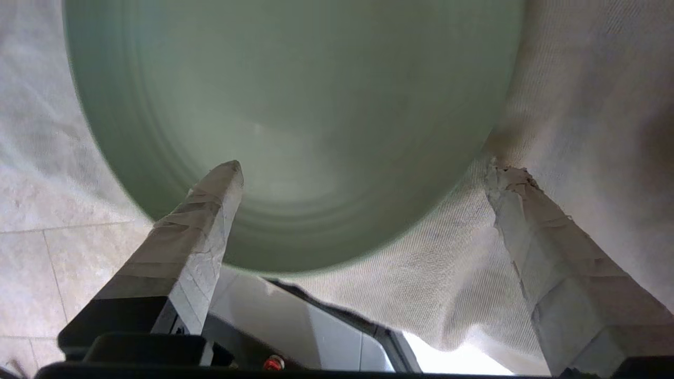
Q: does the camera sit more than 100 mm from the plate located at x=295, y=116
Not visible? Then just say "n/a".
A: Yes.
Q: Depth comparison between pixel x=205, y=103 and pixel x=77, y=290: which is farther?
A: Pixel x=77, y=290.
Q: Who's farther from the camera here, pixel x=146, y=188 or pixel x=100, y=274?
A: Pixel x=100, y=274.
